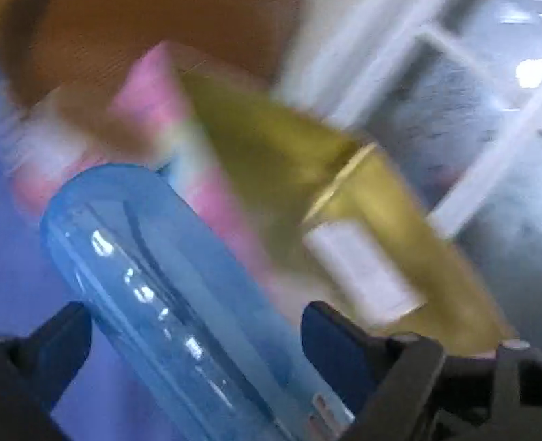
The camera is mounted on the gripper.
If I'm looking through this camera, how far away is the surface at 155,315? 13.7 centimetres
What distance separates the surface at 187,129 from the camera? 31.0 centimetres
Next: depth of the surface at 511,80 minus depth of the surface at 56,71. 15.2 centimetres
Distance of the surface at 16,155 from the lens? 30.6 centimetres
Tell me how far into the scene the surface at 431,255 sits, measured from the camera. 50.1 centimetres
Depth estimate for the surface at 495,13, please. 60.9 centimetres
